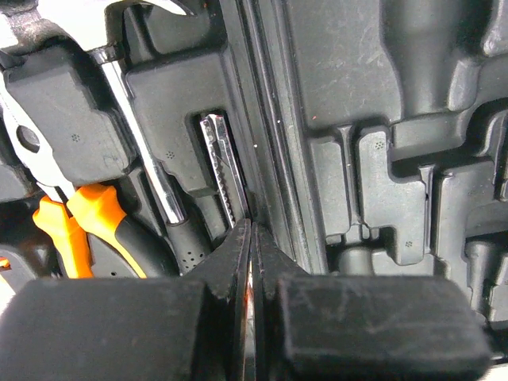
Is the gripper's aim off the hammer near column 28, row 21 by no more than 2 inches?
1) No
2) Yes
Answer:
1) No
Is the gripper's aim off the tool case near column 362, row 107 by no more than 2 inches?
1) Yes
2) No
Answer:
2) No
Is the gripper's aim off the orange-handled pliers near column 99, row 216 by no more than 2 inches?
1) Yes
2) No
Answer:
2) No
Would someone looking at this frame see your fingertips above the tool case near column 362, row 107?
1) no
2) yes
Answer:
1) no
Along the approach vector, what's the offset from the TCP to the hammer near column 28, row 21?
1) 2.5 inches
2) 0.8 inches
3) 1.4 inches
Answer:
3) 1.4 inches
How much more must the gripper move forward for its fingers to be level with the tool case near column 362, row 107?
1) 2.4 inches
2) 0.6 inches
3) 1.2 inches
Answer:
3) 1.2 inches
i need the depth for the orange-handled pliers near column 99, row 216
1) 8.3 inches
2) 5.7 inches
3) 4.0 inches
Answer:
2) 5.7 inches
